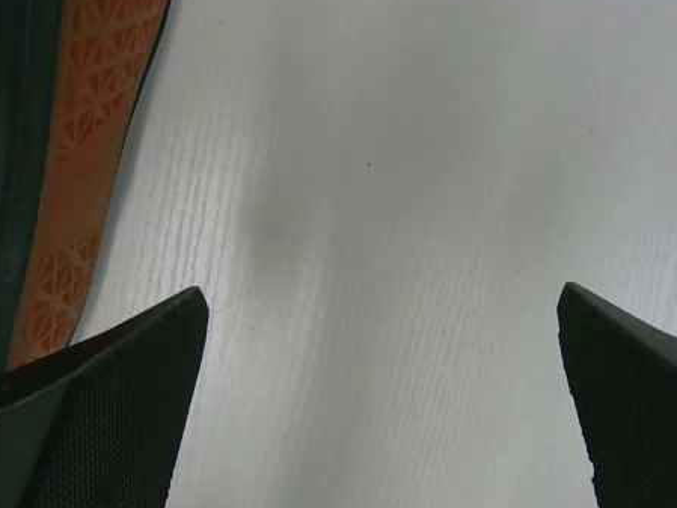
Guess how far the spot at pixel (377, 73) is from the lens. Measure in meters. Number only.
0.271

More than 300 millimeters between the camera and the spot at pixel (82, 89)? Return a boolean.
false

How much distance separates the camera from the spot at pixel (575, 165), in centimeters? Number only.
28.4

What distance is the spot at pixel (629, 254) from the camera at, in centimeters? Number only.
29.2

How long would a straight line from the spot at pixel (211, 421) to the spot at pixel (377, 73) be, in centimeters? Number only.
18.2

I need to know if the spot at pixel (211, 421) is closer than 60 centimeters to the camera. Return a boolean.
true

